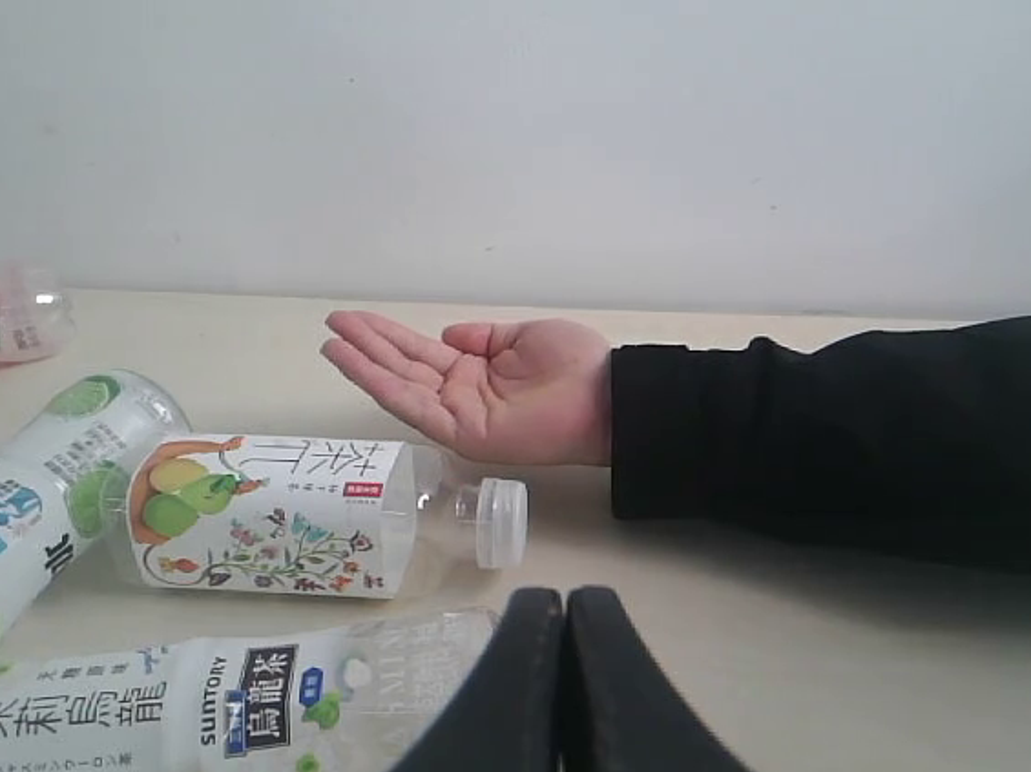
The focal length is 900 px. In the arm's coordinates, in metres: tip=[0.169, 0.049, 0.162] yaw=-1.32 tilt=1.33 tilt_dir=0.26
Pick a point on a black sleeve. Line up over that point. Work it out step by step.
Black sleeve: pixel (891, 438)
Where the gripper would land: below the image
Error right in the image ≈ 0.128 m
Error up in the image ≈ 0.203 m
Image right, in the arm's axes = (cos(yaw), sin(yaw)) = (cos(-1.32), sin(-1.32)) = (0.248, -0.969)
Image up, in the arm's axes = (-sin(yaw), cos(yaw)) = (0.969, 0.248)
Move = error right × image right + error up × image up = 0.128 × (0.248, -0.969) + 0.203 × (0.969, 0.248) = (0.228, -0.074) m
New position = tip + move = (0.169, 0.049) + (0.228, -0.074) = (0.397, -0.025) m
Length of the move = √(0.228² + (-0.074)²) = 0.240 m
Lined up to begin with (within 0.02 m)? 0.240 ≥ 0.02, so no
